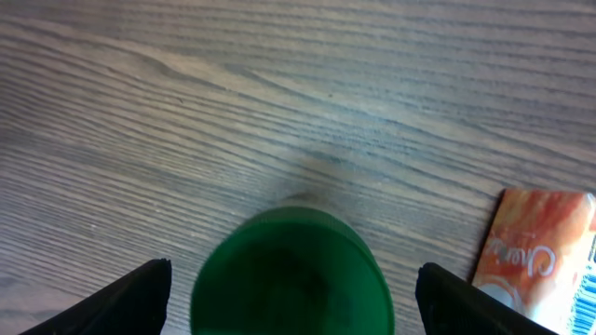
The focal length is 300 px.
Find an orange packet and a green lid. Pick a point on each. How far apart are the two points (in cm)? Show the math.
Orange packet: at (536, 265), depth ≈ 12.8 cm
Green lid: at (291, 280), depth ≈ 8.9 cm
Difference across the image ≈ 10.5 cm
Depth difference = 12.8 − 8.9 = 3.9 cm
Straight-line distance = √(difference across the image² + depth difference²) = √(10.5² + 3.9²) = 11.2 cm
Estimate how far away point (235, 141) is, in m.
0.183
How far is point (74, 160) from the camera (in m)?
0.190
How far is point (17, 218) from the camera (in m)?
0.192
